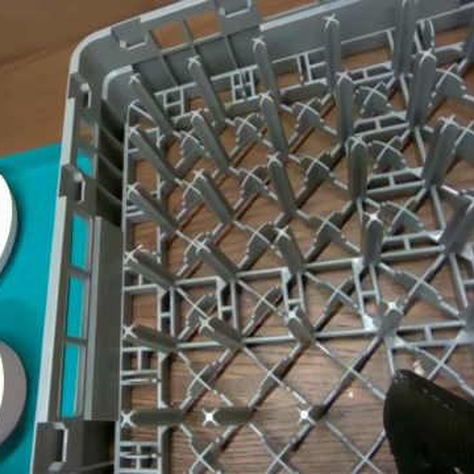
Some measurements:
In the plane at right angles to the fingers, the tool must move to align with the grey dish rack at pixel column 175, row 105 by 6 millimeters to the left and 10 millimeters up.
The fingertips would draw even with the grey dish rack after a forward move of 376 millimeters.
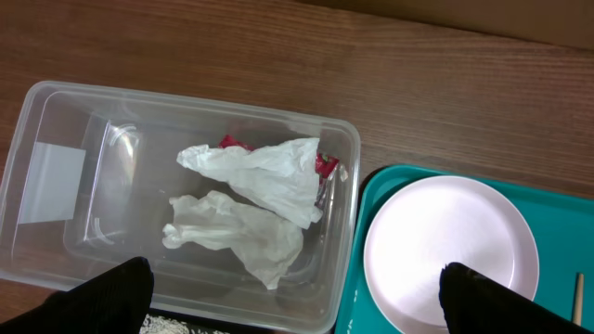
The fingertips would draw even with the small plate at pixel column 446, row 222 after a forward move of 212 millimeters.
